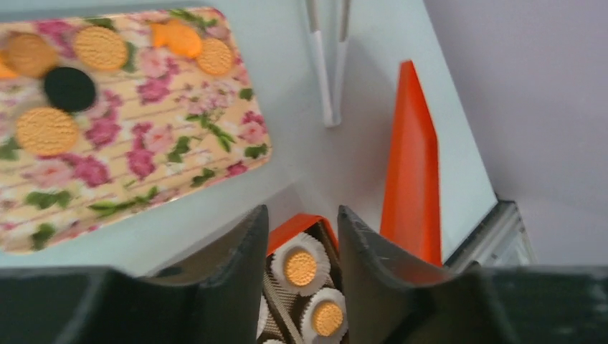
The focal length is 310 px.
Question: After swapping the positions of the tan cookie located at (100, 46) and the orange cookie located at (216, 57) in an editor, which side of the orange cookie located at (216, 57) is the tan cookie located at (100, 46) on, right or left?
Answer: Right.

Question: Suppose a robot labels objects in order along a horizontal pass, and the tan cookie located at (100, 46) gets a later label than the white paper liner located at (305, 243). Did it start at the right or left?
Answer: Right.

